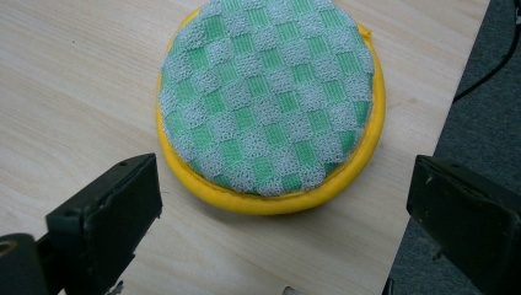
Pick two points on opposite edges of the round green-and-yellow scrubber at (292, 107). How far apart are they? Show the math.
Real size ≈ 11.0 cm
Edges: (157, 107), (385, 107)
Apparent size = 385 - 157 = 228 px
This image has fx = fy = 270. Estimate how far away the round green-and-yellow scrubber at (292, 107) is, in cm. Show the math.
Depth = focal length × real size / apparent size = 270 × 11.0 / 228 = 13.0 cm
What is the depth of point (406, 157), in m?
0.142
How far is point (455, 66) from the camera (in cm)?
15.0
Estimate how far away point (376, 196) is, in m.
0.140
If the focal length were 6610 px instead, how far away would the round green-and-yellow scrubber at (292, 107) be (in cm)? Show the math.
Depth = focal length × real size / apparent size = 6610 × 11.0 / 228 = 318.9 cm
